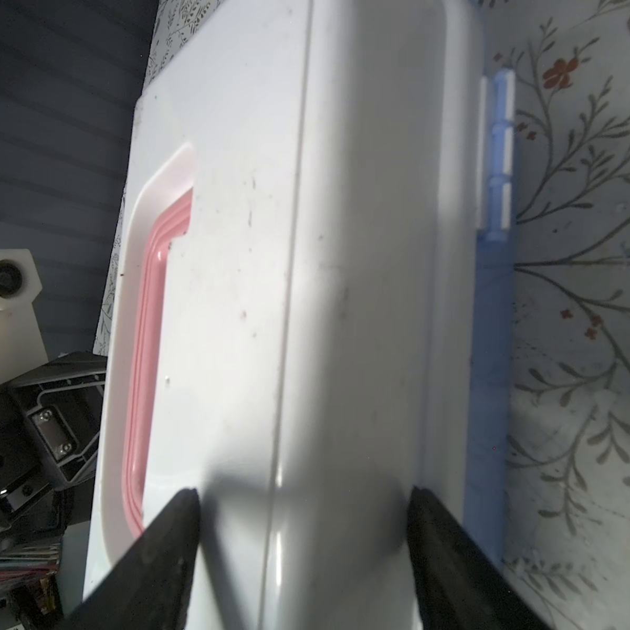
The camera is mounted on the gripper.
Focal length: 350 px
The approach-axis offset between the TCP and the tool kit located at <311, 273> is 0.9 cm.
